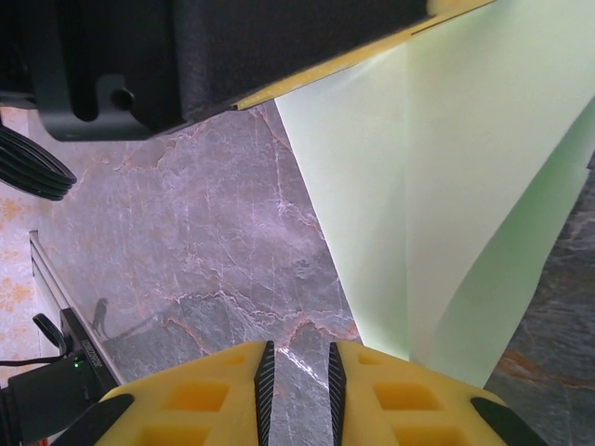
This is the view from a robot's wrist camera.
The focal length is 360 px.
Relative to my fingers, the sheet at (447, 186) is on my right.
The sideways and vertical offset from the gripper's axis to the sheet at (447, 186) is 0.035 meters to the right and 0.041 meters up.
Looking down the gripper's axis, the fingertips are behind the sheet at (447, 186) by 0.015 meters.
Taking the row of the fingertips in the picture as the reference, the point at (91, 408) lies below it.
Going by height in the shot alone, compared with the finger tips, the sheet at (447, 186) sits higher.
